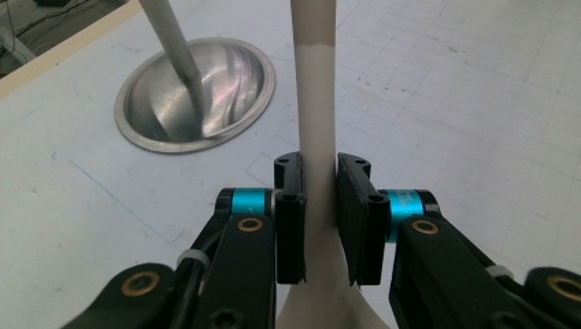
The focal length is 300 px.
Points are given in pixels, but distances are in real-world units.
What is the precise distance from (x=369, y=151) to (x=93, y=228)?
205 millimetres

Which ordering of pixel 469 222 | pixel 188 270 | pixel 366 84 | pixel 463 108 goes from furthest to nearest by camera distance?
pixel 366 84 > pixel 463 108 > pixel 469 222 > pixel 188 270

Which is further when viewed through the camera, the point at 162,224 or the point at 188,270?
the point at 162,224

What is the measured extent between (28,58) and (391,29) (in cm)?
163.9

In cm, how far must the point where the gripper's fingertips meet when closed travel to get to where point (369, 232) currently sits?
4.1

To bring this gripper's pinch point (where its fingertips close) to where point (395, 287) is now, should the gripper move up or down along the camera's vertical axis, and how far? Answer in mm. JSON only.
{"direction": "down", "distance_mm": 23}

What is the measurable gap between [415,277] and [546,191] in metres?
0.193

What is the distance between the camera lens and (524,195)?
0.634 ft

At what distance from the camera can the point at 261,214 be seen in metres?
0.081

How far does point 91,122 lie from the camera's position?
0.871ft

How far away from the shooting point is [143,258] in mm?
193

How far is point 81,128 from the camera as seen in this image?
0.863ft

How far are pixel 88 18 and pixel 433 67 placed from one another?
1928 millimetres

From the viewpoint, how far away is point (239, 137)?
24.1 centimetres

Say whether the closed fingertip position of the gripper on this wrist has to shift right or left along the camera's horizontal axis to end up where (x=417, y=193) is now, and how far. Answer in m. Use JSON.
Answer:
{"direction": "right", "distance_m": 0.025}

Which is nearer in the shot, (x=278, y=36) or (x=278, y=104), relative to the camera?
(x=278, y=104)

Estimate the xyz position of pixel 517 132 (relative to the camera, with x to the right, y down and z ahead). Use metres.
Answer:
(0.169, -0.024, 0.220)

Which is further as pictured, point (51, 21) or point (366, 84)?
point (51, 21)

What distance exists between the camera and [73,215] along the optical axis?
215 millimetres

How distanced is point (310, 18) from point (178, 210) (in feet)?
0.537

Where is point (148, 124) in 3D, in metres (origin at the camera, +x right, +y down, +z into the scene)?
(-0.120, -0.034, 0.250)

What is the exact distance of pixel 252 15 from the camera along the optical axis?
1.100ft

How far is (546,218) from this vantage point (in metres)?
0.184

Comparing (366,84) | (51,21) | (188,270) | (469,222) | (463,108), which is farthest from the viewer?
(51,21)

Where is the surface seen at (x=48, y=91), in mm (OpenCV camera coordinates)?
(-242, -73, 294)

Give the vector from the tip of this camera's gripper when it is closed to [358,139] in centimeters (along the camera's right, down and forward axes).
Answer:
(4.2, -2.7, 11.6)
